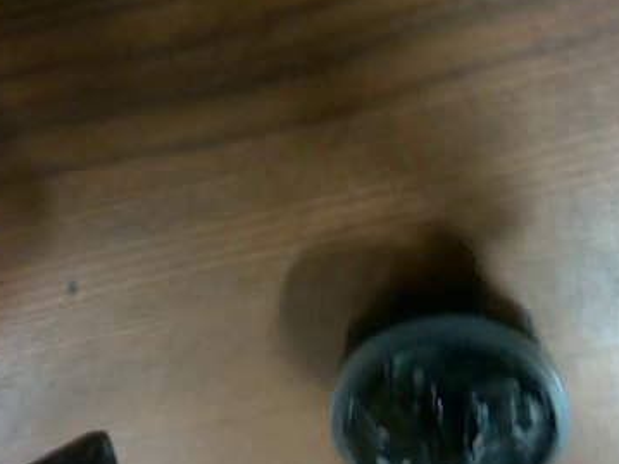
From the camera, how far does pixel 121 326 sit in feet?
0.48

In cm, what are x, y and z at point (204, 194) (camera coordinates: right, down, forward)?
(-2.3, -0.8, 12.9)

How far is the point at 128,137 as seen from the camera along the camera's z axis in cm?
12.6

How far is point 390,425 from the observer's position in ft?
0.39

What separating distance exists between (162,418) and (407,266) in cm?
8.0

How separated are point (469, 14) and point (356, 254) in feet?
0.18

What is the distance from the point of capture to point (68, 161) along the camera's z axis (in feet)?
0.43

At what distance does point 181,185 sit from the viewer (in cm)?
12.9

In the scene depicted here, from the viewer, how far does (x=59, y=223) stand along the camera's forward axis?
137 mm

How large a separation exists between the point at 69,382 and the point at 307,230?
79 millimetres

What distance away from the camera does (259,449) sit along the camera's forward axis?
15.6cm

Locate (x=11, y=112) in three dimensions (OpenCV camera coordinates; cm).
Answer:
(-6.2, -2.5, 12.8)

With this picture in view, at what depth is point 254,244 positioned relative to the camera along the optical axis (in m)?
0.13

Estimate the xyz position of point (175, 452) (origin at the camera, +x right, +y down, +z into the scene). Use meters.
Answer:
(-0.037, 0.062, 0.160)

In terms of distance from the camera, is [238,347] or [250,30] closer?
[250,30]

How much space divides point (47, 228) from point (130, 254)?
1.9 cm

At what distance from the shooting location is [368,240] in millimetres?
127

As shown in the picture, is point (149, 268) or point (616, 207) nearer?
point (616, 207)

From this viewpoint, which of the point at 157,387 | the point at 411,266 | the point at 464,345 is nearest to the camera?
the point at 464,345

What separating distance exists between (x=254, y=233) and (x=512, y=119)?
62 mm

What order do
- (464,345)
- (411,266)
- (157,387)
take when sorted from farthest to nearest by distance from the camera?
(157,387) → (411,266) → (464,345)

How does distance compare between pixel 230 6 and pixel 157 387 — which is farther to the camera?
pixel 157 387

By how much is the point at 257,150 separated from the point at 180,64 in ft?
0.07
